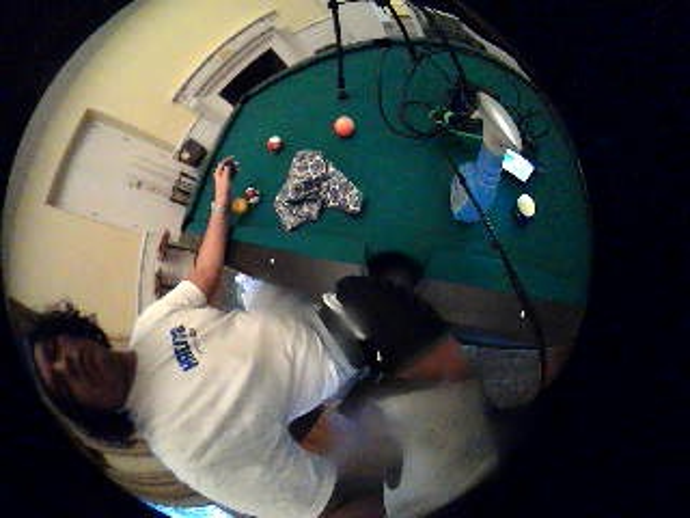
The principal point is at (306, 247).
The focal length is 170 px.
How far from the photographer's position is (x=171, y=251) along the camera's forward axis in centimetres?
222.8

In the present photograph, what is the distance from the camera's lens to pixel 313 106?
21.45 inches

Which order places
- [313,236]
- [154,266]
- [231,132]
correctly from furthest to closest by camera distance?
[154,266] → [231,132] → [313,236]

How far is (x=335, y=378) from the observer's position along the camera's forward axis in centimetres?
41.4

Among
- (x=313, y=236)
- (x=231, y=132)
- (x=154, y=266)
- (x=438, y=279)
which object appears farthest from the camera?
(x=154, y=266)

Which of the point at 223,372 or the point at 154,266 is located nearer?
the point at 223,372

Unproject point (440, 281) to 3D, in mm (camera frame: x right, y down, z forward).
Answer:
(226, 57, 227)

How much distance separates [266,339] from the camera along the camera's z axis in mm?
367

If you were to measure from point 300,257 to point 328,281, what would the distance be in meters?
0.090

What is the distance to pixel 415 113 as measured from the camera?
1.053 feet

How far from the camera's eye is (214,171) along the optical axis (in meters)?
0.935

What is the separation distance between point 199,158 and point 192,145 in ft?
0.786

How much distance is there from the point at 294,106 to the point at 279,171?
382mm

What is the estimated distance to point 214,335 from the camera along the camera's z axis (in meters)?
0.319

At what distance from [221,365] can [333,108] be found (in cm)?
81.0

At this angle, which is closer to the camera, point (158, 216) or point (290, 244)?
point (290, 244)

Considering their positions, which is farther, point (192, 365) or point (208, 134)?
point (208, 134)

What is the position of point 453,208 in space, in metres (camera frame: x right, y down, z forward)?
(0.292, -0.078, 0.254)

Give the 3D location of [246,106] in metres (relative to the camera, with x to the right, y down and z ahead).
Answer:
(-0.442, -1.063, 0.967)

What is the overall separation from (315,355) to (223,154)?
3.887ft

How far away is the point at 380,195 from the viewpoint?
0.350 m

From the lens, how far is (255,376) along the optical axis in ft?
0.885

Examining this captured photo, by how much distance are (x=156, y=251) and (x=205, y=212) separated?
221.4 centimetres
